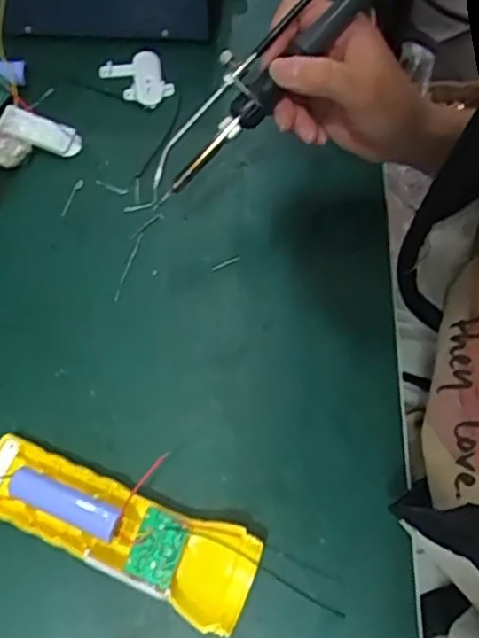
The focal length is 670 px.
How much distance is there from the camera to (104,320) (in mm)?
435

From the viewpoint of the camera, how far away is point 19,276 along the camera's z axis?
1.482 feet

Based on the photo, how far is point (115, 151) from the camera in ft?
1.565

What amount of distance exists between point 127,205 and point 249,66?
0.139 m

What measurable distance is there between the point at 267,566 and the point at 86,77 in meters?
0.366

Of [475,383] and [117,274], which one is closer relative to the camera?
[475,383]

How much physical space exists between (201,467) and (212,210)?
174 mm

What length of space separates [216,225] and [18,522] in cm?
22.4

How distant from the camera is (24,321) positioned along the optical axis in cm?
44.2

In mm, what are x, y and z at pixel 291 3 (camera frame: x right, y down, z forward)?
(29, -176, 369)

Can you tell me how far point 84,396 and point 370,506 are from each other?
183mm

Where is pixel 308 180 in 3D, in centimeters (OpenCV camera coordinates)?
(4.7, -9.5, 45.9)

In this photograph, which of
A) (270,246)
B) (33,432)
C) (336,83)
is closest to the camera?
(336,83)

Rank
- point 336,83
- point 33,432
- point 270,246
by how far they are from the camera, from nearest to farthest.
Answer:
1. point 336,83
2. point 33,432
3. point 270,246

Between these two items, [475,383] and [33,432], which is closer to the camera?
[475,383]

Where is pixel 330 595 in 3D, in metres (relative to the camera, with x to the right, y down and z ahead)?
(0.049, 0.150, 0.378)

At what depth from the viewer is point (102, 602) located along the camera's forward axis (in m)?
0.376

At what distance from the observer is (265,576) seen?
1.253ft

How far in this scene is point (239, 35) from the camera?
0.512 meters

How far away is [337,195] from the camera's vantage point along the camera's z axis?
458 millimetres

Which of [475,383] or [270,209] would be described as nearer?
[475,383]

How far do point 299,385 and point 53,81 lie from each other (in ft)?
0.961

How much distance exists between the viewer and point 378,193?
17.87 inches
